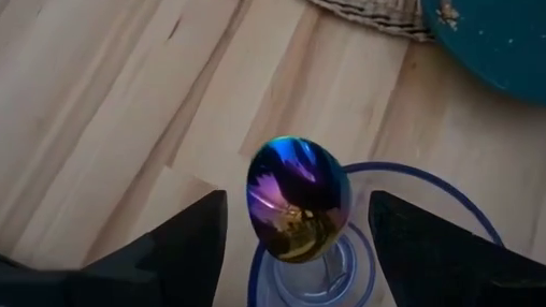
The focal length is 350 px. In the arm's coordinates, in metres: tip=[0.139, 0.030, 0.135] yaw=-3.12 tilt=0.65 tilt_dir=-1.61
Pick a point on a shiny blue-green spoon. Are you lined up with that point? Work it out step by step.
Shiny blue-green spoon: pixel (297, 198)
Spot straight below the gripper: (304, 210)
Gap right in the picture ≈ -0.003 m
Gap up in the picture ≈ 0.003 m
Picture right, in the arm's axes = (cos(yaw), sin(yaw)) = (cos(-3.12), sin(-3.12)) = (-1.000, -0.022)
Picture up, in the arm's axes = (-sin(yaw), cos(yaw)) = (0.022, -1.000)
Move = gap right * picture right + gap up * picture up = -0.003 * (-1.000, -0.022) + 0.003 * (0.022, -1.000) = (0.003, -0.003) m
Goal = tip + move = (0.139, 0.030) + (0.003, -0.003) = (0.142, 0.027) m
Distance to move = sqrt(0.003^2 + (-0.003)^2) = 0.004 m
Lined up (within 0.02 m)? 0.004 < 0.02, so yes
